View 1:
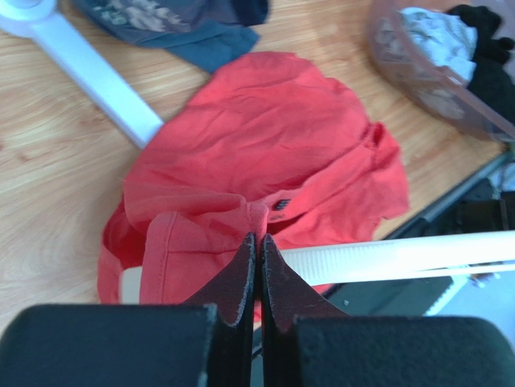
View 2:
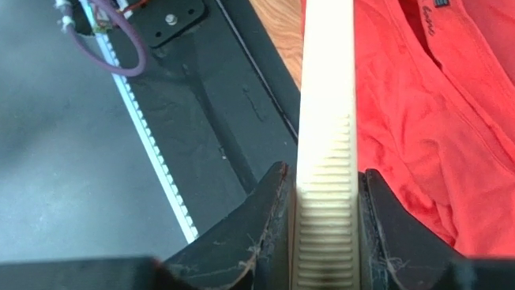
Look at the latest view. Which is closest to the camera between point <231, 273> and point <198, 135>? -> point <231, 273>
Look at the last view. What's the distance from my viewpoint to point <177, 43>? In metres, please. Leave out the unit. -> 0.516
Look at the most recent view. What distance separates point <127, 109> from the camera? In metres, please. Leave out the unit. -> 0.521
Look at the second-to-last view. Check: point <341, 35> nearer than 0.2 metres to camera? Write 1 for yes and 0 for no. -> 0
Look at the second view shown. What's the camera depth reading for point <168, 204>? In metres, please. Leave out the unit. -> 0.482
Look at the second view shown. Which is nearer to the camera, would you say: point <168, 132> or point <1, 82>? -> point <168, 132>
